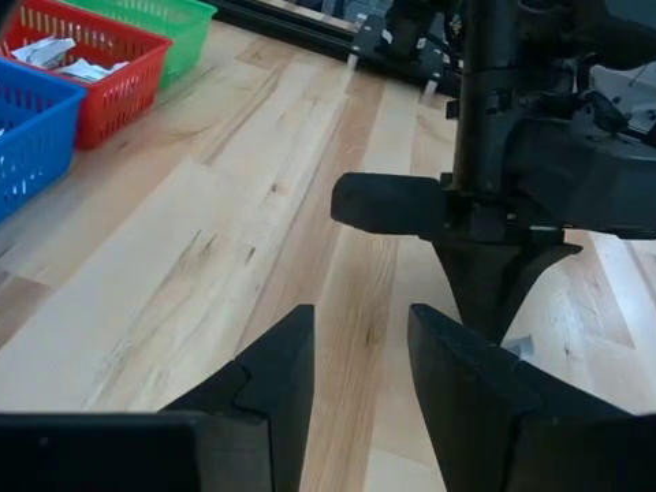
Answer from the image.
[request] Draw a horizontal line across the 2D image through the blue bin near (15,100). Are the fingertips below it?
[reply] Yes.
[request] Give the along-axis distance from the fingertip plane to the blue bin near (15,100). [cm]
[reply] 19.8 cm.
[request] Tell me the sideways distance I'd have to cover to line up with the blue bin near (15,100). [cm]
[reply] Left: 20.7 cm.
